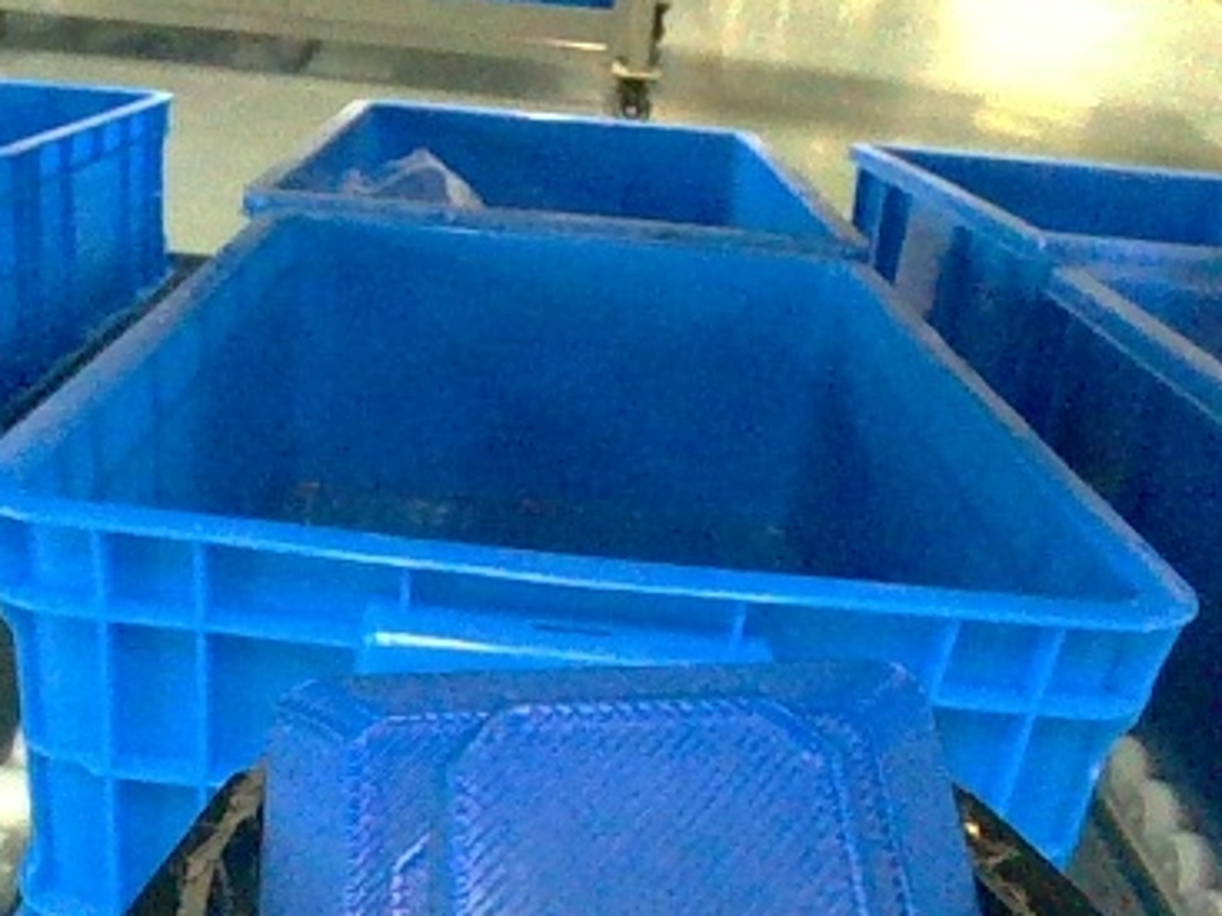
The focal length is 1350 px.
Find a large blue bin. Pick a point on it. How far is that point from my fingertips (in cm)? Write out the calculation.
Where the fingertips would meet: pixel (601, 833), depth ≈ 10.0 cm
Large blue bin: pixel (537, 168), depth ≈ 113.1 cm
Forward = object depth - fingertip depth = 113.1 - 10.0 = 103.1 cm
Right of the fingertips ≈ 3.6 cm
Down from the fingertips ≈ -32.7 cm
Distance = √(forward² + right² + down²) = √(103.1² + 3.6² + (-32.7)²) = 108.2 cm
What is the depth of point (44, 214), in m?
0.890
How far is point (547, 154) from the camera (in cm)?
112.7
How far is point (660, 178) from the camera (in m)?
1.123
